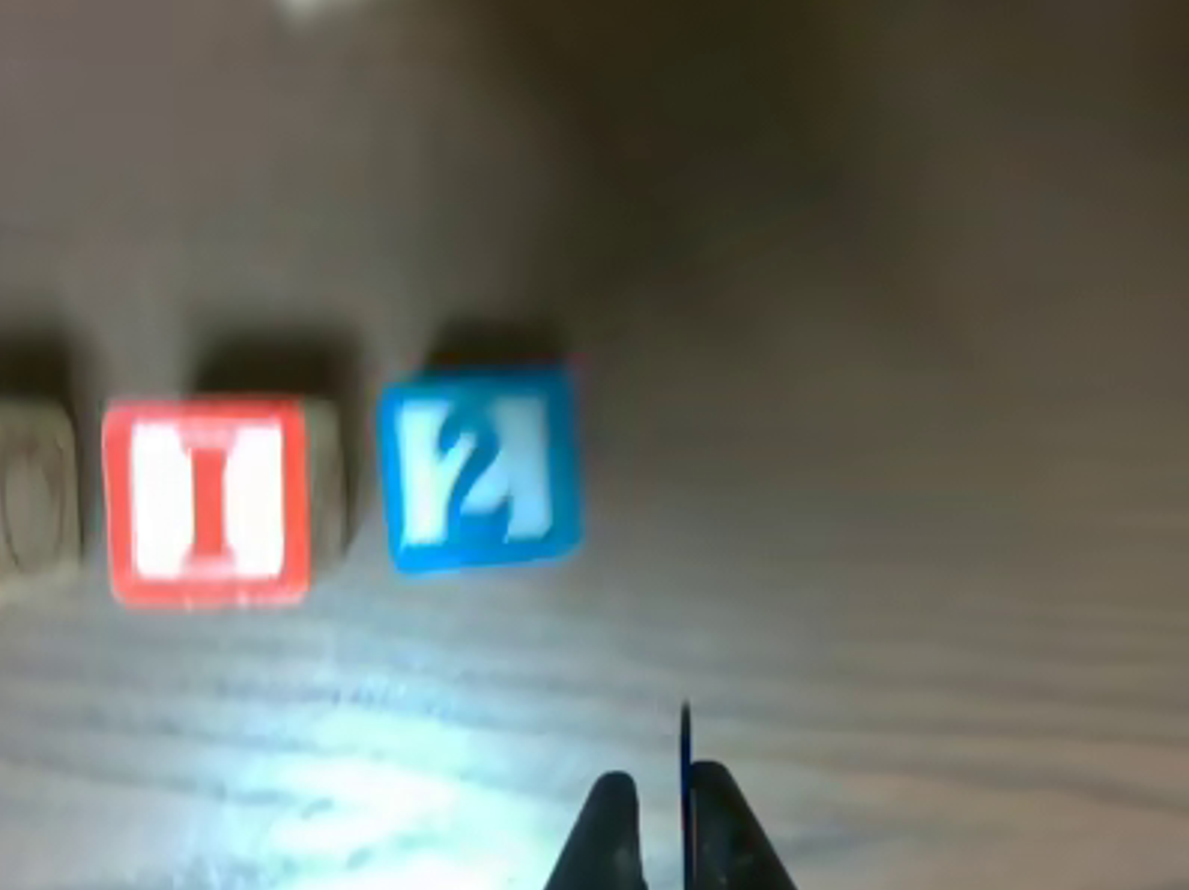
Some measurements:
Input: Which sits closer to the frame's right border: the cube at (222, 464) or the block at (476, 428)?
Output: the block
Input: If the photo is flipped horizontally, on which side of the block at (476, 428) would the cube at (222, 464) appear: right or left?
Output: right
